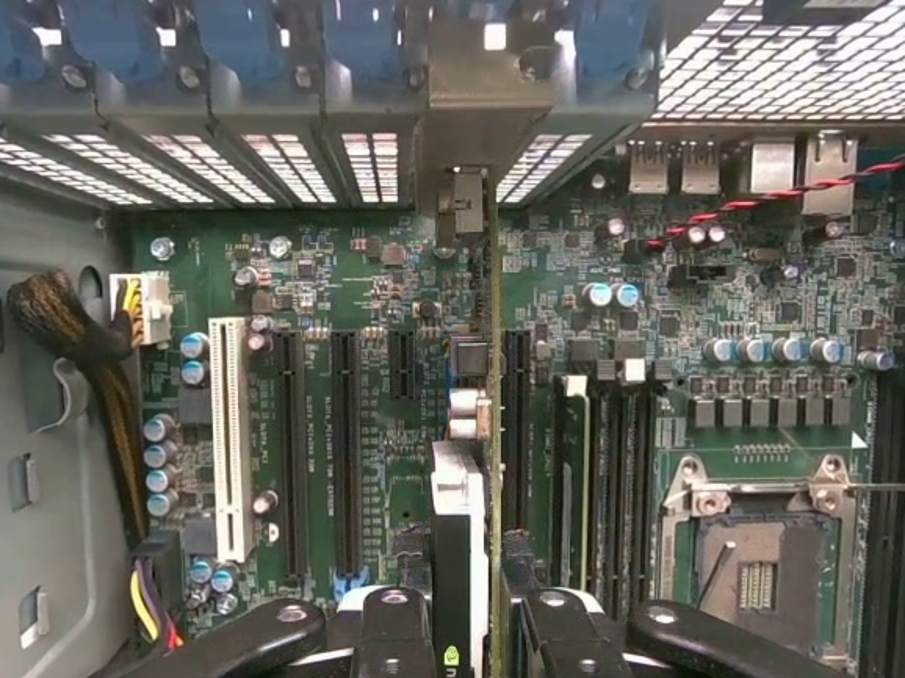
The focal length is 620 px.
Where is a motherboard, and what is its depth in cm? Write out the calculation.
Pixel: (692, 367)
Edges: (141, 382), (875, 424)
Span in pixels = sqrt((875 - 141)^2 + (424 - 382)^2) = 735 px
Real span ≈ 27.6 cm
Depth = focal length * real span / span in pixels = 620 * 27.6 / 735 = 23.3 cm
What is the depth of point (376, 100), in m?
0.112
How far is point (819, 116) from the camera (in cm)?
18.1
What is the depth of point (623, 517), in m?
0.230
